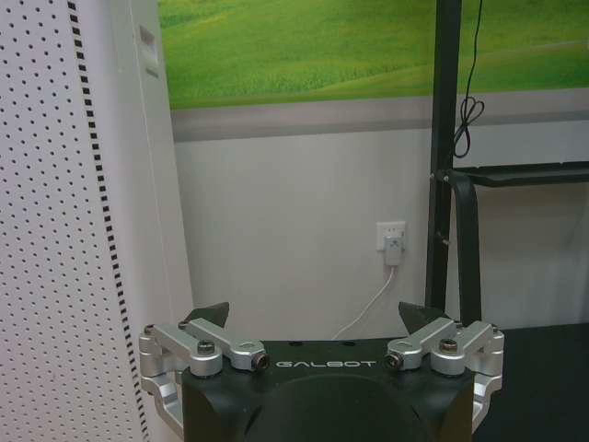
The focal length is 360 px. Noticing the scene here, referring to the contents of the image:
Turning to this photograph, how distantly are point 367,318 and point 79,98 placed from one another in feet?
3.075

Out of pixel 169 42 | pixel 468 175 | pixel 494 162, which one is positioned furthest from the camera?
pixel 494 162

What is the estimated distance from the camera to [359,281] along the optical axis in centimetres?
108.6

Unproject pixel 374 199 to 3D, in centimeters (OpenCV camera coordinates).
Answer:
(22.0, -8.3, 102.5)

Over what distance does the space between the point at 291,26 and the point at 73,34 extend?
0.606 meters

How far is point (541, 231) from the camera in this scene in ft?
3.477

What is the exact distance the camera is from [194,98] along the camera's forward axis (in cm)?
94.5

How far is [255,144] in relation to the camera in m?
0.979

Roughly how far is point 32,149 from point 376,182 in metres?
0.790

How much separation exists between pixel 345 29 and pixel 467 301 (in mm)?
720

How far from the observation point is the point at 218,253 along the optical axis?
1.055 metres

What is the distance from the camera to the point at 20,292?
19.99 inches

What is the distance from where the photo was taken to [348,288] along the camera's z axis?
109.1cm

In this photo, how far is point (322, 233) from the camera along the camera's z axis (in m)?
1.047

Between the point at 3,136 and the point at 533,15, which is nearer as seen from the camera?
the point at 3,136

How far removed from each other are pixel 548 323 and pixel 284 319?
82.9 cm

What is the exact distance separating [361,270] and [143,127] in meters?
0.727

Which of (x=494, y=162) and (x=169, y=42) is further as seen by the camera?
(x=494, y=162)

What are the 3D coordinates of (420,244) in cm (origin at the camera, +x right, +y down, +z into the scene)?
(36.3, 4.6, 106.2)

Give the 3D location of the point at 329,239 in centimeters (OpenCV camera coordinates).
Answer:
(9.4, 3.3, 105.2)

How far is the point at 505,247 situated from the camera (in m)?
1.069

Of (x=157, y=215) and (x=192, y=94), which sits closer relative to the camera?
(x=157, y=215)

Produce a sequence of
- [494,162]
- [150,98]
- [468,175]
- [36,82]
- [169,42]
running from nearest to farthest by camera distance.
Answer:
[36,82], [150,98], [468,175], [169,42], [494,162]
